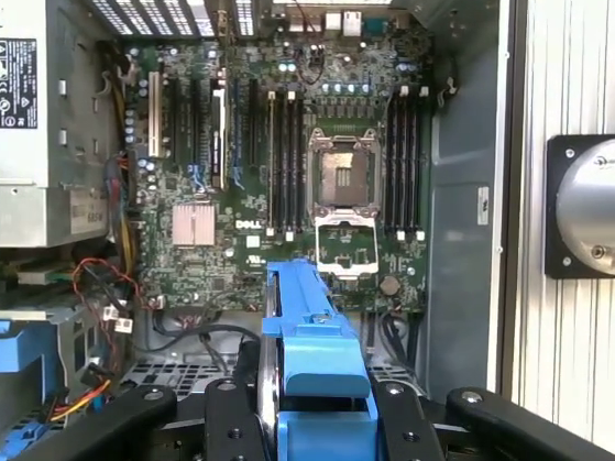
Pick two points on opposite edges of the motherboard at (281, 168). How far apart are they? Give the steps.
True size: about 31.1 cm
Endpoints: (134, 168), (428, 168)
Apparent size = 428 - 134 = 294 px
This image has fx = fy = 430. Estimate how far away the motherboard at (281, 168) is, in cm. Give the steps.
Depth = focal length * true size / apparent size = 430 * 31.1 / 294 = 45.5 cm
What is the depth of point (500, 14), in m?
0.303
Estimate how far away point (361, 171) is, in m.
0.455
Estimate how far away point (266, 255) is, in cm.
46.1
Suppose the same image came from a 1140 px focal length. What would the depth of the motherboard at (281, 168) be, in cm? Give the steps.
Depth = focal length * true size / apparent size = 1140 * 31.1 / 294 = 120.6 cm
